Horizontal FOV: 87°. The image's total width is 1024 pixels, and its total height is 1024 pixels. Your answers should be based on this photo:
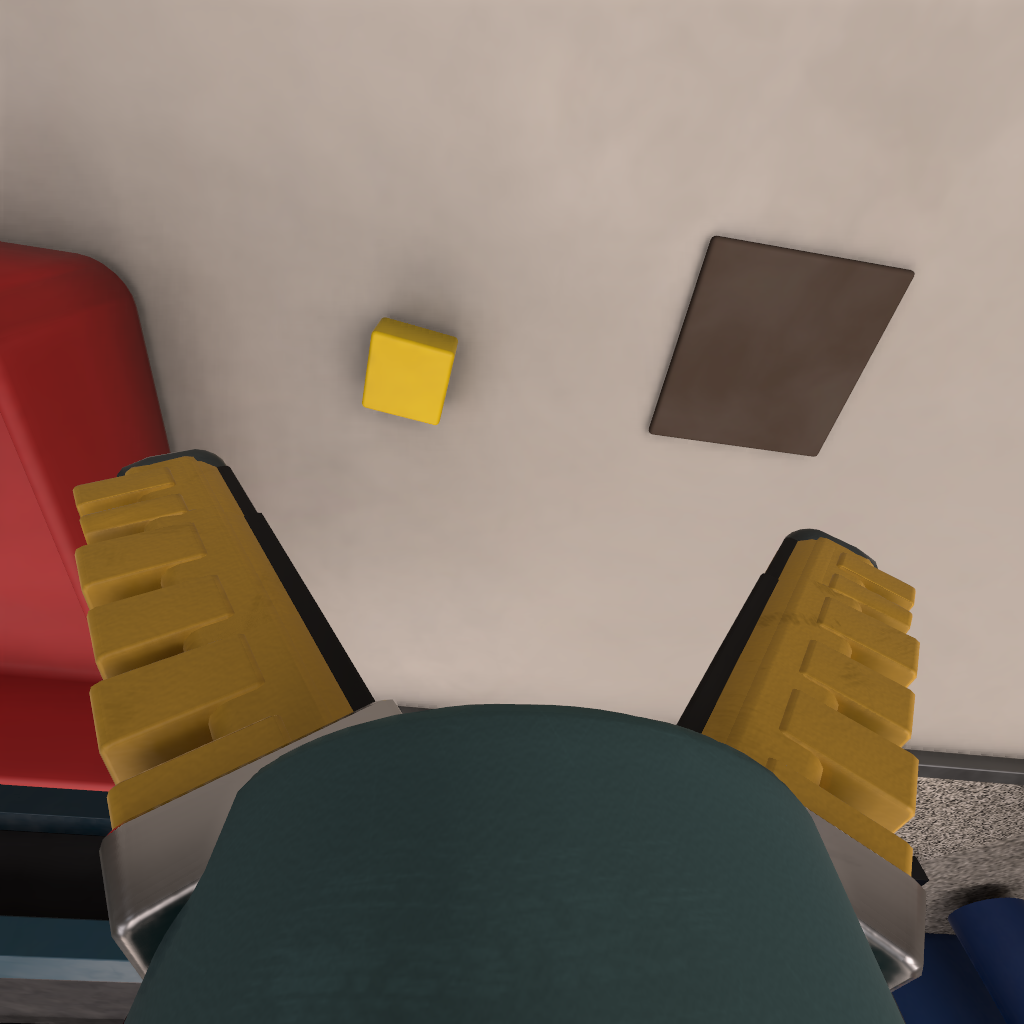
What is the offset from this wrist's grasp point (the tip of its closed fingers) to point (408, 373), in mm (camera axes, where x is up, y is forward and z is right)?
(67, 109, -44)

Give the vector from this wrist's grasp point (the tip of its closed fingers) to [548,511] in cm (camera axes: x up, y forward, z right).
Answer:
(0.8, 18.0, 2.1)

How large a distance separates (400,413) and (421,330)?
3.7 centimetres

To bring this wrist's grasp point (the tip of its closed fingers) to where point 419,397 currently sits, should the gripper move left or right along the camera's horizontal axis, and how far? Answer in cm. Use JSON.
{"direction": "left", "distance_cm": 4.0}

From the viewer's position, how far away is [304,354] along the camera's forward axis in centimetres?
24.7

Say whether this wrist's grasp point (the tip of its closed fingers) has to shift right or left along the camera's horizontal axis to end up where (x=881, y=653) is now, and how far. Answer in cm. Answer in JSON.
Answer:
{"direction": "right", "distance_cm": 5.7}

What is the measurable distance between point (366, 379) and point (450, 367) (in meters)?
0.037

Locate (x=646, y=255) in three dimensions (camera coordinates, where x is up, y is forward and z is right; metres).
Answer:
(0.108, 0.224, 0.056)

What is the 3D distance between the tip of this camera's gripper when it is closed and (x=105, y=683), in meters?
0.075

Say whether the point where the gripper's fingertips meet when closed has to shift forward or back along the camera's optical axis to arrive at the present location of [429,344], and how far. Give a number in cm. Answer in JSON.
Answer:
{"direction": "forward", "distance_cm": 10.5}

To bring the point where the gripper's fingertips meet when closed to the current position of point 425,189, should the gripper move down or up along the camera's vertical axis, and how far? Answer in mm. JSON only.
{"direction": "up", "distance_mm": 135}

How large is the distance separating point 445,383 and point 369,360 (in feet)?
0.108

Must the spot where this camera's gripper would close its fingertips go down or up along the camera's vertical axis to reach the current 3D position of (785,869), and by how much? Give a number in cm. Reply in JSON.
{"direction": "down", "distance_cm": 1.9}

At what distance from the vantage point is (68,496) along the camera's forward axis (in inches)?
8.00

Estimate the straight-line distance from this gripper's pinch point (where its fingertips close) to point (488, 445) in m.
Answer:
0.162

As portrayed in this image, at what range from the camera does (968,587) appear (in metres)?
0.334

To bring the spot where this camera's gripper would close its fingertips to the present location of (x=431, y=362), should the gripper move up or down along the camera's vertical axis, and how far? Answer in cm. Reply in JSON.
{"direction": "up", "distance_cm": 7.1}

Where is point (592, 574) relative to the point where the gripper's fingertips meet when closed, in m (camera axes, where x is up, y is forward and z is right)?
(-0.030, 0.207, 0.049)

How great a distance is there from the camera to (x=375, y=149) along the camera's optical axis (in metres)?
0.203

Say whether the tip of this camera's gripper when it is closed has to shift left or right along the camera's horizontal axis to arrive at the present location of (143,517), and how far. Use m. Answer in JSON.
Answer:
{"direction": "left", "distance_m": 0.057}
